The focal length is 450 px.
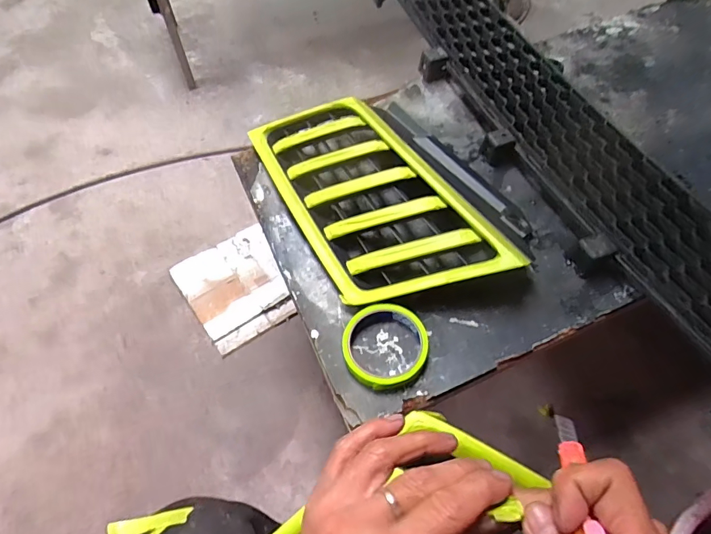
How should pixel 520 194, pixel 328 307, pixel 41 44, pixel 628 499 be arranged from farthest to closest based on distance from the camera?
pixel 41 44 → pixel 520 194 → pixel 328 307 → pixel 628 499

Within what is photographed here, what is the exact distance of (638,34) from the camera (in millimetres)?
812

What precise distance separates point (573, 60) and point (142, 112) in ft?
3.85

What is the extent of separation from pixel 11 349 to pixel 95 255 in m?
0.26

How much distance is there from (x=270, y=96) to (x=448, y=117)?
0.83 metres

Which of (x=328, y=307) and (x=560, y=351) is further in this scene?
(x=560, y=351)

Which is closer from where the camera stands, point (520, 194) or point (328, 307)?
point (328, 307)

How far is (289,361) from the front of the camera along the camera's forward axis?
0.90 meters

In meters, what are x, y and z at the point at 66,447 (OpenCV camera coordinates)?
(-0.525, 0.328, 0.818)

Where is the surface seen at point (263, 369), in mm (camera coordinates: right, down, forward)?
(-183, 203, 893)

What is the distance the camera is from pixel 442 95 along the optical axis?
0.73 m

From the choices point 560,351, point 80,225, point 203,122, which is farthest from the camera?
point 203,122

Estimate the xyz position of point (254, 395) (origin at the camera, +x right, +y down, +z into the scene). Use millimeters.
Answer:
(-194, 245, 861)

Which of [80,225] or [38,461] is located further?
[80,225]

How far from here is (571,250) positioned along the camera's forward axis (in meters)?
0.55

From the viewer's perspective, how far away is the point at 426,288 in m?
0.51

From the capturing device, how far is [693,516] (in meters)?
0.54

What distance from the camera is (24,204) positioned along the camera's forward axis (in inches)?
45.51

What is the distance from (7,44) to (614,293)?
205.8cm

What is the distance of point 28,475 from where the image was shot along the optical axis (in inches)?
31.09

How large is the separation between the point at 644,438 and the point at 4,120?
1.78 m

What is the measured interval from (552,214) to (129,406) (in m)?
0.81

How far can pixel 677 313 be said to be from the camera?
477 millimetres
